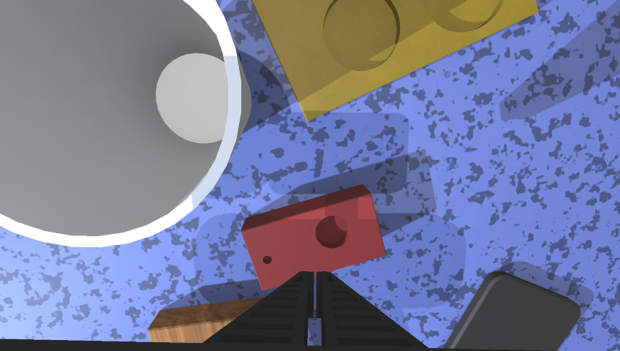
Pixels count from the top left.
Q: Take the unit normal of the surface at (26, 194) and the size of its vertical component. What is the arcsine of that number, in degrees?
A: 7 degrees
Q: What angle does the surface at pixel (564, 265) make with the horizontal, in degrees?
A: 0 degrees
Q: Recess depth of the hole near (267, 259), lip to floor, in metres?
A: 0.004m
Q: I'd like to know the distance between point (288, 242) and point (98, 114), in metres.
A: 0.106m
